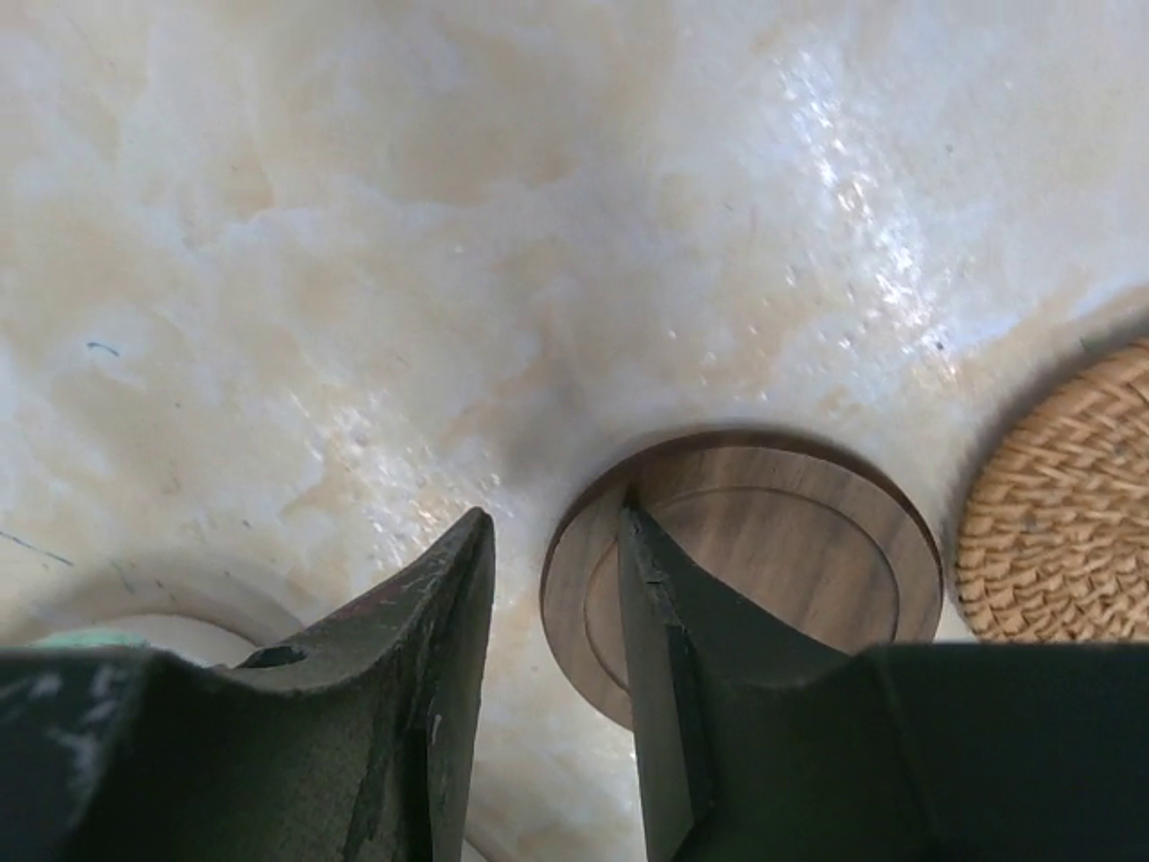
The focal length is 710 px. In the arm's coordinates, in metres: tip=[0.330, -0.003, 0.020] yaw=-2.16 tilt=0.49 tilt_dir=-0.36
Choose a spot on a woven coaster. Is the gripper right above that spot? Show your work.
Woven coaster: pixel (1063, 503)
Where the gripper would land: (561, 514)
Error right in the image ≈ 0.100 m
Error up in the image ≈ 0.012 m
Image right, in the arm's axes = (cos(yaw), sin(yaw)) = (cos(-2.16), sin(-2.16)) = (-0.556, -0.831)
Image up, in the arm's axes = (-sin(yaw), cos(yaw)) = (0.831, -0.556)
Move = error right × image right + error up × image up = 0.100 × (-0.556, -0.831) + 0.012 × (0.831, -0.556) = (-0.046, -0.090) m
Target = tip + move = (0.330, -0.003) + (-0.046, -0.090) = (0.284, -0.093) m
Distance to move = √((-0.046)² + (-0.090)²) = 0.101 m
Lined up (within 0.02 m)? 0.101 ≥ 0.02, so no
